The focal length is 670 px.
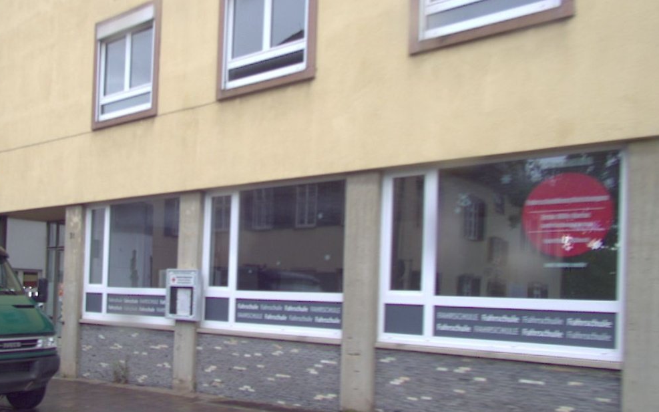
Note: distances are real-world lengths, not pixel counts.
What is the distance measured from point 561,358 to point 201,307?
5.11 meters

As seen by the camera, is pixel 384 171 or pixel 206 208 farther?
pixel 206 208

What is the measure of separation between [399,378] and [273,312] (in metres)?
2.08

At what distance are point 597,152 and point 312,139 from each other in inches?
128

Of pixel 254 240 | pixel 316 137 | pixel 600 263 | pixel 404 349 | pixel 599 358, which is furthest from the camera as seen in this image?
pixel 254 240

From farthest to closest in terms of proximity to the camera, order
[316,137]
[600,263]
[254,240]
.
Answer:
1. [254,240]
2. [600,263]
3. [316,137]

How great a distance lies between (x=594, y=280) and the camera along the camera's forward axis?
13.3 m

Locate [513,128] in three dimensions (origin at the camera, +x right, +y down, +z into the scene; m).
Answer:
(1.88, -0.76, 7.68)

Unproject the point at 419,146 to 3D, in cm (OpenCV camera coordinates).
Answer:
(100, -65, 824)

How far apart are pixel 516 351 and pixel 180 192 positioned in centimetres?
550

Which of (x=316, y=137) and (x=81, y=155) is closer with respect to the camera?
(x=316, y=137)

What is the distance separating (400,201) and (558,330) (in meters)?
2.29

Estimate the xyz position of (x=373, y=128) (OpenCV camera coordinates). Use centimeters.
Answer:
(50, -91, 859)

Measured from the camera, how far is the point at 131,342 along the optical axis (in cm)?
1075

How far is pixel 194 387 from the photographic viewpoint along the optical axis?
9.86m

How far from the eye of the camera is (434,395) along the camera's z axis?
786 cm

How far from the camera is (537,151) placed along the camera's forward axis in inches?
304

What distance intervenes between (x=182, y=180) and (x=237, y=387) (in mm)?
3234

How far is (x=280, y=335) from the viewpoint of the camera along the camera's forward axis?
9112mm

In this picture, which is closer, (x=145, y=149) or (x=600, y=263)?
(x=145, y=149)

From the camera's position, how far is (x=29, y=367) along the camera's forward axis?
711 centimetres

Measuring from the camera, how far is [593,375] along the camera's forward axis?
7.06m

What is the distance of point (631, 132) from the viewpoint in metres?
7.12
